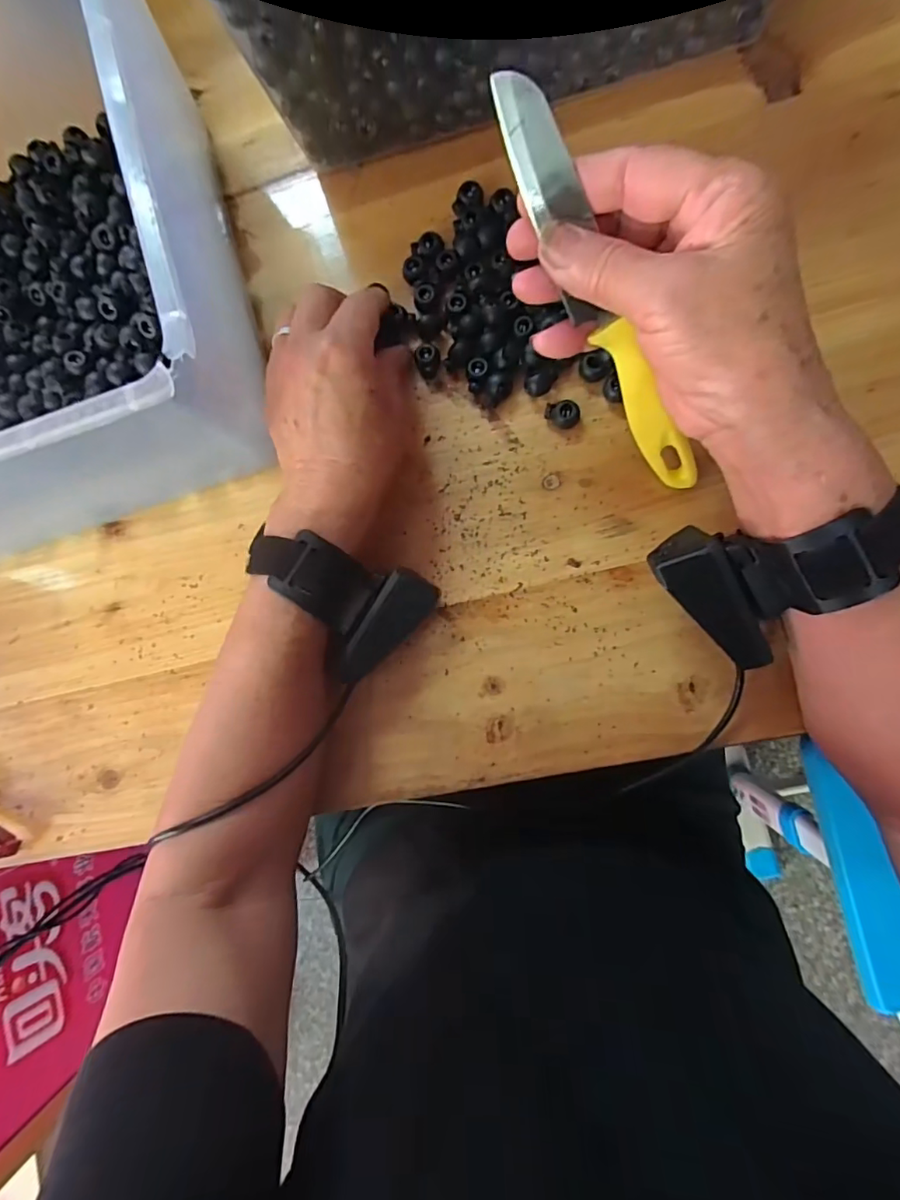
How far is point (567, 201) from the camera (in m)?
0.231
